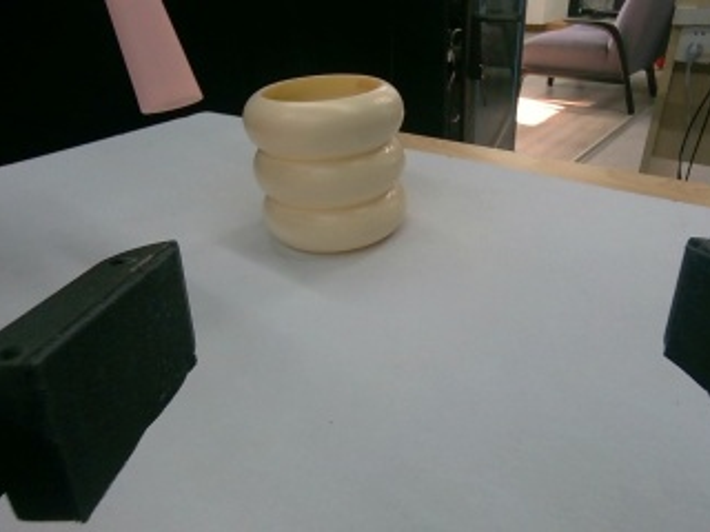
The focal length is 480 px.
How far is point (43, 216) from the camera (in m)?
0.398
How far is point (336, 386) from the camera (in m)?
0.222
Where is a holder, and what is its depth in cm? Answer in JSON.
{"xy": [327, 160], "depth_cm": 28.9}
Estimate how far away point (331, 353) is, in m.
0.242
